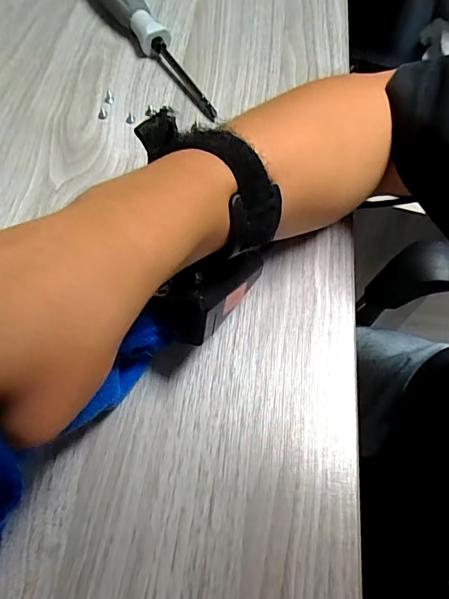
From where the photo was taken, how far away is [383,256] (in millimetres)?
624

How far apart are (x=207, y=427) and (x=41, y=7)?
0.424 metres

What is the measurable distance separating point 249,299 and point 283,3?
33.9 centimetres

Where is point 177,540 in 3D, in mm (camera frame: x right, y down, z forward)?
(-24, 121, 230)

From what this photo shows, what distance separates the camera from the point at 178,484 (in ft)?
0.795

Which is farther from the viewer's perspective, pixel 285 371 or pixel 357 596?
pixel 285 371

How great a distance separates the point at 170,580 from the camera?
222 mm

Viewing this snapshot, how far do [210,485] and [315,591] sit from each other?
0.070 meters

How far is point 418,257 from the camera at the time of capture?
447mm

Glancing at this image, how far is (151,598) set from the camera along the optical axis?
219mm

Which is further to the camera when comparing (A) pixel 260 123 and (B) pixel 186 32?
(B) pixel 186 32

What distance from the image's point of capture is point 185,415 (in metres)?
0.259

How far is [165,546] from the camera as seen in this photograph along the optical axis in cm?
22.9

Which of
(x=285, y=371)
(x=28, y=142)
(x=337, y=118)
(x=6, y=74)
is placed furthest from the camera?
(x=6, y=74)

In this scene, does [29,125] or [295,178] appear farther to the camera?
[29,125]

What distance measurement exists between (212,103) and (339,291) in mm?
191

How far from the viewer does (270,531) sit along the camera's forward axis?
23.4 centimetres

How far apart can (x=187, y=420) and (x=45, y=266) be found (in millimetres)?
144

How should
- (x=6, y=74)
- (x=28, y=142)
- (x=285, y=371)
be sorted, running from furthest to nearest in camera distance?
(x=6, y=74) > (x=28, y=142) > (x=285, y=371)

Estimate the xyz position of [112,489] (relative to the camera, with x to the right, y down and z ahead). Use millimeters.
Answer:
(-59, 100, 241)

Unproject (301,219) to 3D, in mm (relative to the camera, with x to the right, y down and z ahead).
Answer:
(44, -45, 256)

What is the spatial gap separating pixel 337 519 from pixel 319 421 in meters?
0.050

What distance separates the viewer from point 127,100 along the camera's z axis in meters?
0.377
